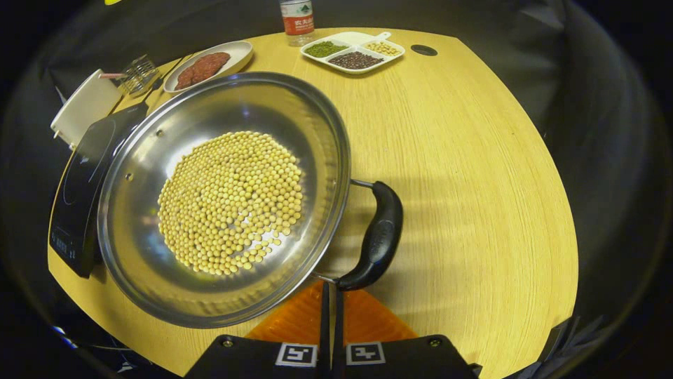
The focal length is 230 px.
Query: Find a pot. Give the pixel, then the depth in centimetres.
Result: <223, 196>, 20.9 cm
